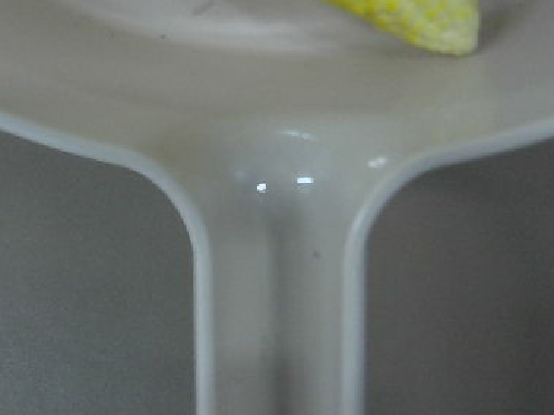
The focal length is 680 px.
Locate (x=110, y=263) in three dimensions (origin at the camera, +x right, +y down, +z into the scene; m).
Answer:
(-0.057, 0.019, 0.229)

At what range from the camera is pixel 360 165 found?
13.6 centimetres

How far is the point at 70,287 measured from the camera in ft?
0.78

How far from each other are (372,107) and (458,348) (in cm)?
10.9

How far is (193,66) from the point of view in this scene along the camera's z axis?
162 millimetres

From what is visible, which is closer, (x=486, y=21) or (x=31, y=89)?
(x=31, y=89)

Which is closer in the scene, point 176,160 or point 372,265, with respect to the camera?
point 176,160

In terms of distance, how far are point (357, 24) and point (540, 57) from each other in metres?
0.05

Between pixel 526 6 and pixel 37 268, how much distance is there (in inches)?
6.93

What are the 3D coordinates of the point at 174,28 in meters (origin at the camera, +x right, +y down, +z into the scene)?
(-0.027, -0.047, 0.176)

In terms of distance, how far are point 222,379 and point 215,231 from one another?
0.03 metres

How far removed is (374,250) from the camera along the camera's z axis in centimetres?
21.2

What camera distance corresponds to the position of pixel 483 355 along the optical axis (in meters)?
0.22

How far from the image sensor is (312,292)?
0.15m

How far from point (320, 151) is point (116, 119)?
0.04 m

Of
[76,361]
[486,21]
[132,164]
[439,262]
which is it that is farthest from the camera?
[76,361]

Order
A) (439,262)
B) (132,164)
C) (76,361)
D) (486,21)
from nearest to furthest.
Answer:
(132,164) → (486,21) → (439,262) → (76,361)

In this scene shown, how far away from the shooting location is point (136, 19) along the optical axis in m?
0.18

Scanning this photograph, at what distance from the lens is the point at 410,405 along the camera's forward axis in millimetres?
228

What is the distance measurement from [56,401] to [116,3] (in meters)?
0.15

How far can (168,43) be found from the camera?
0.17m

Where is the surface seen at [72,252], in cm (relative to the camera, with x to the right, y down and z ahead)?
(-7.1, 1.5, 23.1)
